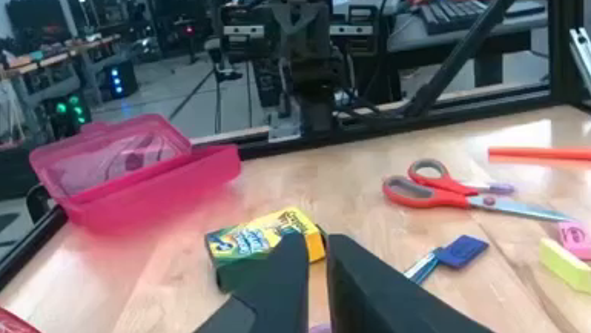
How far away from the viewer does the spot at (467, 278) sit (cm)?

approximately 37.8 cm

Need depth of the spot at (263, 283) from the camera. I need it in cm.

approximately 8.0 cm

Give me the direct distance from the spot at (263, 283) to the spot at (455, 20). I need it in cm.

approximately 115.7 cm

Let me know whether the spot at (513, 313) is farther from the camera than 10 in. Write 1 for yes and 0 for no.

1

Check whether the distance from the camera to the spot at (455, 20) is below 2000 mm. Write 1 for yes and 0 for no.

1

